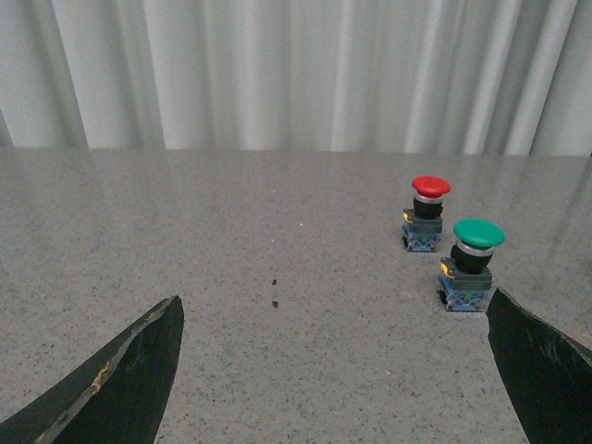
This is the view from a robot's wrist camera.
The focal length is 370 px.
distance from fingertips to the green button (centimetres) ... 24
